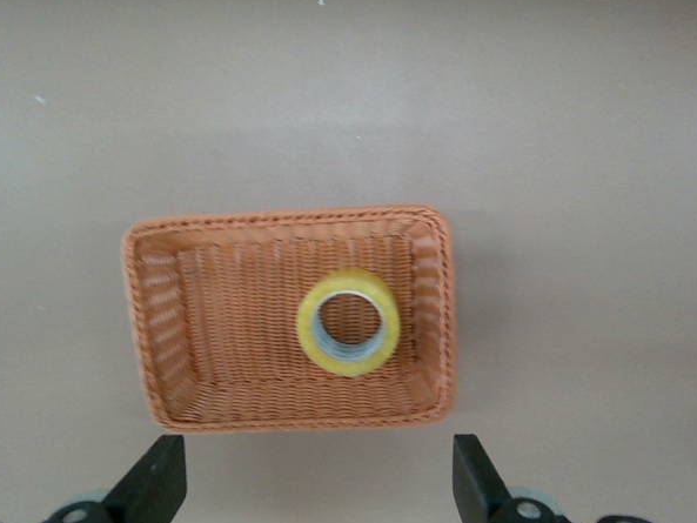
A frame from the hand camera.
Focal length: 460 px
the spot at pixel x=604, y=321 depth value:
0.548 metres.
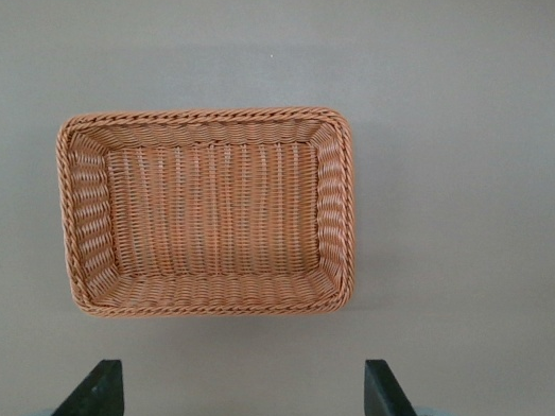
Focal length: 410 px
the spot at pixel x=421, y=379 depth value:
0.580 metres.
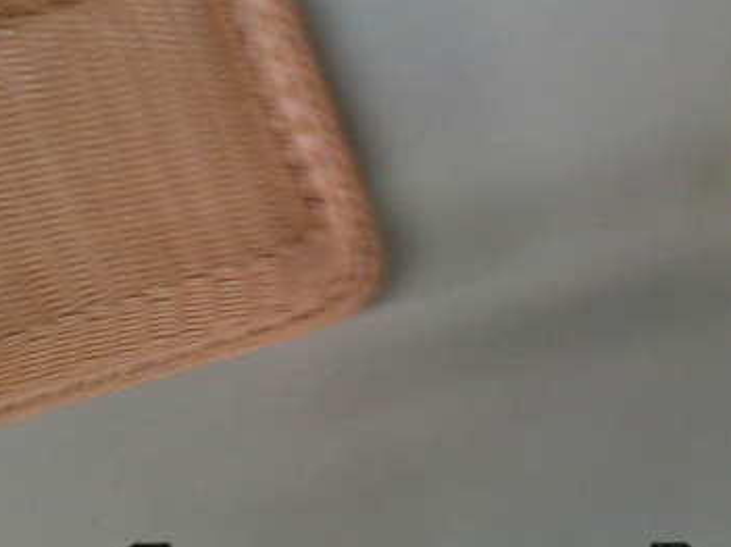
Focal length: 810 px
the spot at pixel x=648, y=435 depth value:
0.519 metres.
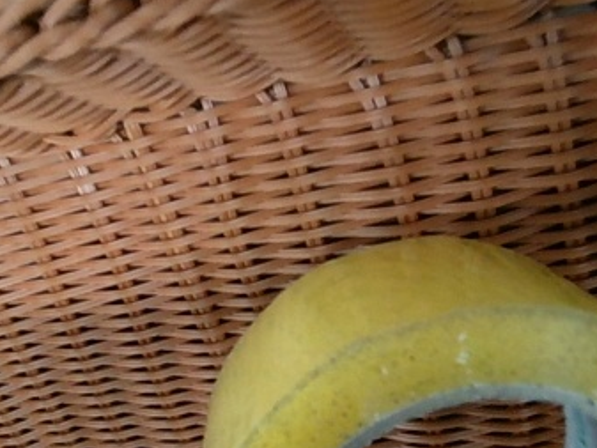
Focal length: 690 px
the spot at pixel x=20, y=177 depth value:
0.208 metres.
